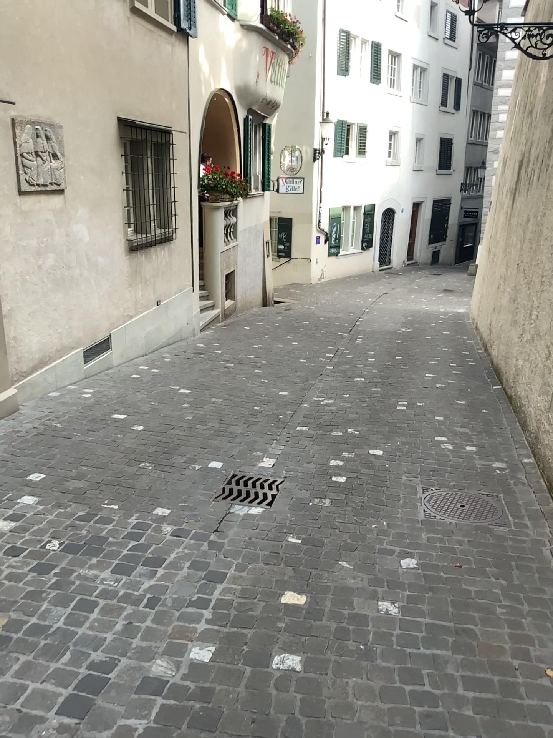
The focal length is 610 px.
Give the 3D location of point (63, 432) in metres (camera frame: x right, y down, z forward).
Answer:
(-1.61, 0.54, 4.67)

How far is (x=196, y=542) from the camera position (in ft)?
10.4

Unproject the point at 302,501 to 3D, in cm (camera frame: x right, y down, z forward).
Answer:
(17, 86, 374)

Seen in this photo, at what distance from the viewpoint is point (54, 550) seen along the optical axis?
2.98m

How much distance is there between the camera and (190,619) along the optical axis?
252cm

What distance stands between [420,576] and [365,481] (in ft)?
3.92

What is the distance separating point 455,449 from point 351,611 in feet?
7.71

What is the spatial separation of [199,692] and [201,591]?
640 mm

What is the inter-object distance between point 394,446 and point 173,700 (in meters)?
2.97

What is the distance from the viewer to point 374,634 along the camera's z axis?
8.03 feet

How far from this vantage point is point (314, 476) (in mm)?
4160

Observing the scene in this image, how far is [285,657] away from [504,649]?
854 millimetres

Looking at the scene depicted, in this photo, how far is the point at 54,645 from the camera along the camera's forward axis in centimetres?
230

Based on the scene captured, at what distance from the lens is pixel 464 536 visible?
3.36 m

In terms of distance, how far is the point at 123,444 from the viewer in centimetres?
453

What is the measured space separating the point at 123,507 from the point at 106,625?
1112 millimetres

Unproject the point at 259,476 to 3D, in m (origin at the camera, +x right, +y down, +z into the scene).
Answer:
(-0.11, 0.77, 4.13)

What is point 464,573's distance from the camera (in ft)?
9.69
